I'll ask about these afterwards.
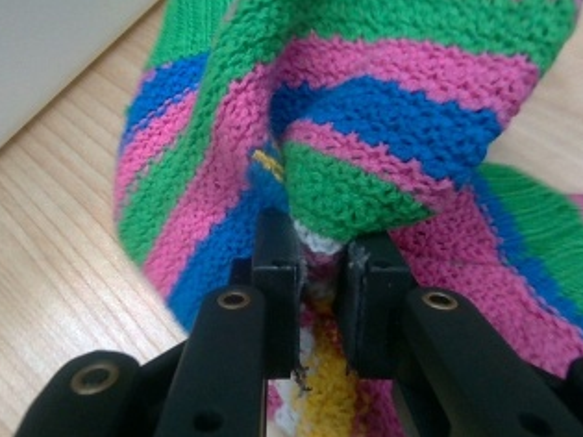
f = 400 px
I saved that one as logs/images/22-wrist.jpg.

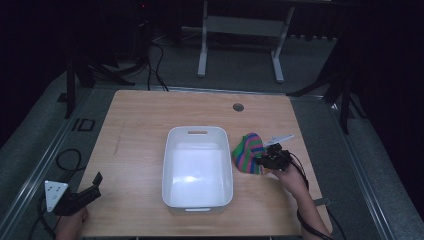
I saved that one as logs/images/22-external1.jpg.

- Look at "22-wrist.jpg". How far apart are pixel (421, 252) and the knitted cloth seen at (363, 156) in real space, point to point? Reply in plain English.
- Just about 4.0 centimeters.
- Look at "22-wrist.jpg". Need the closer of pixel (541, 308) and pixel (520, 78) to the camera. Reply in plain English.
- Pixel (520, 78), by the look of it.
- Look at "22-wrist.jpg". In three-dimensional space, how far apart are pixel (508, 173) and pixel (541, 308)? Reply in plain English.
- Somewhere around 4.1 centimeters.
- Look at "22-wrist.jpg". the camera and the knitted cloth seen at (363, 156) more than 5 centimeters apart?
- yes
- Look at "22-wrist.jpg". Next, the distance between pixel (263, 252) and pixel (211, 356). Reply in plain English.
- It's about 2.7 centimeters.
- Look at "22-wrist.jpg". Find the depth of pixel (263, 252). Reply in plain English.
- 8.0 centimeters from the camera.
